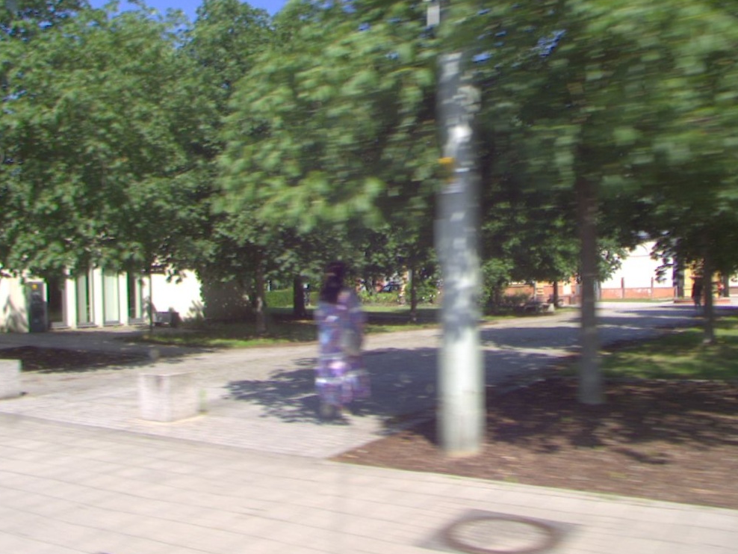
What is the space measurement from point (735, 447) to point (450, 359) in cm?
784

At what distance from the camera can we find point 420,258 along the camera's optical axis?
6.62 m

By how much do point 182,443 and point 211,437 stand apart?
0.28 meters

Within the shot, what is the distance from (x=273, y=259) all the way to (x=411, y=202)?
1243 cm

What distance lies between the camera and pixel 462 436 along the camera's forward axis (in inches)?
272

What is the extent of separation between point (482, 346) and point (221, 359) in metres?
5.96

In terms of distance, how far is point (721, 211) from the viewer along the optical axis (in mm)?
5170

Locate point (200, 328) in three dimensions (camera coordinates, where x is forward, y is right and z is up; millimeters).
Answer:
(24101, -5525, -1638)

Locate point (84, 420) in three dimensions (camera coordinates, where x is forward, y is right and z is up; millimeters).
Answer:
(8301, -3229, -1567)

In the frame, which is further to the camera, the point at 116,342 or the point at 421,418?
the point at 116,342

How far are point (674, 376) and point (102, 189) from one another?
955cm

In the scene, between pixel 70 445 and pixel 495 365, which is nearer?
pixel 70 445

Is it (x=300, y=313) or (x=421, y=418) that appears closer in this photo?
(x=421, y=418)

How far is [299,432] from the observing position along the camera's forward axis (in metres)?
7.34

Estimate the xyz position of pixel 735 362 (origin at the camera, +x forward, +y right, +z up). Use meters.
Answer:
(12.17, 6.15, -1.38)

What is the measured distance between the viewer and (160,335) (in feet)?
69.8

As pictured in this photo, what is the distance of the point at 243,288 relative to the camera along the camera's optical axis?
87.0 feet

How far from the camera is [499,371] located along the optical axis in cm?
1210

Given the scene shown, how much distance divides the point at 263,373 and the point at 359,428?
188 inches

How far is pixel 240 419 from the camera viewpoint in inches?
319

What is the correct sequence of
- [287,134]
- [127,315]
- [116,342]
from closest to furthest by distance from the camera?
[287,134]
[116,342]
[127,315]

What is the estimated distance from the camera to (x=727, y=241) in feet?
17.5

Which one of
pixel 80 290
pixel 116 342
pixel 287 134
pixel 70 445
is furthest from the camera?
pixel 80 290
